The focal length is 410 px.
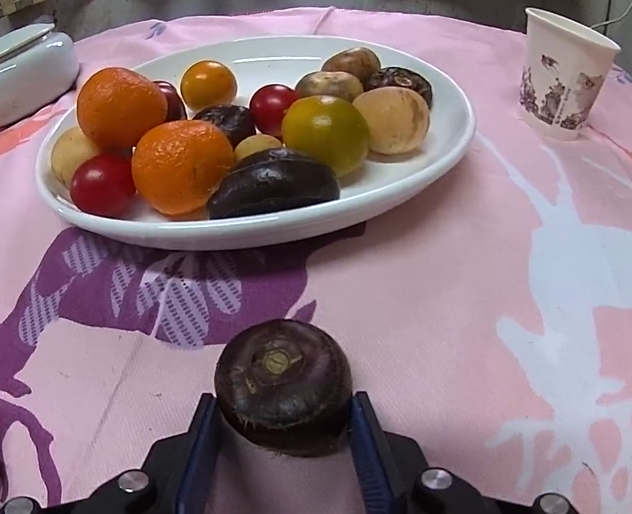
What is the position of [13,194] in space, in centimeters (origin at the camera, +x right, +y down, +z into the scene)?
(-20.2, -4.9, 21.5)

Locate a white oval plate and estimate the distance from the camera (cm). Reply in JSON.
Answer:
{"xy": [448, 150], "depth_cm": 17.4}

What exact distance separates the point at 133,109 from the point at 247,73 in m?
0.158

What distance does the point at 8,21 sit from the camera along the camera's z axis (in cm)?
85.1

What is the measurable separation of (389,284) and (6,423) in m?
0.163

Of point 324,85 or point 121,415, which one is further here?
point 324,85

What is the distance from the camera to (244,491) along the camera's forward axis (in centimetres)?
10.4

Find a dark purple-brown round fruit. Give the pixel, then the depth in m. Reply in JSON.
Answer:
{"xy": [283, 386], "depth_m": 0.106}

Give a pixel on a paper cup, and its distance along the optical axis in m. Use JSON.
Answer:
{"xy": [566, 71], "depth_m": 0.208}

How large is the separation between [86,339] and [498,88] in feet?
1.105

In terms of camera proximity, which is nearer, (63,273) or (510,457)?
(510,457)

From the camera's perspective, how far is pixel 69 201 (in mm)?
164

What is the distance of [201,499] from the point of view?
0.081 m

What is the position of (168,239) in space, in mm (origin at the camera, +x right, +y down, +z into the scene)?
(-52, -7, 138)

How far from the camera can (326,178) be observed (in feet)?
0.466

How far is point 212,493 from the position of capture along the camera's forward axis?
10.3 cm

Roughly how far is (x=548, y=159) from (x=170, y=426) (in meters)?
0.254

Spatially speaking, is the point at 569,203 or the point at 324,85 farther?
the point at 324,85

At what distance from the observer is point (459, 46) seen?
14.16 inches

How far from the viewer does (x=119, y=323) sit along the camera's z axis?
14.5 centimetres
